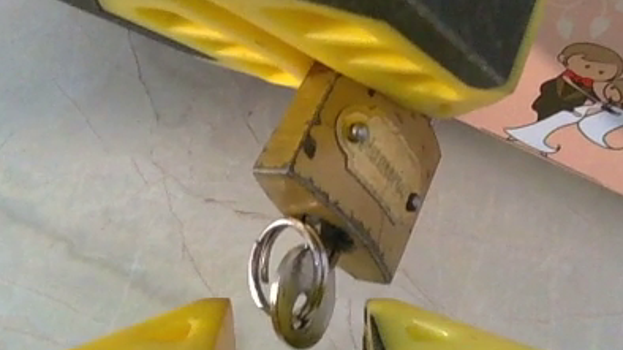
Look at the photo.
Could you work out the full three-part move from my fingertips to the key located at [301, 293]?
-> right by 0.0 centimeters, up by 0.6 centimeters and forward by 0.2 centimeters
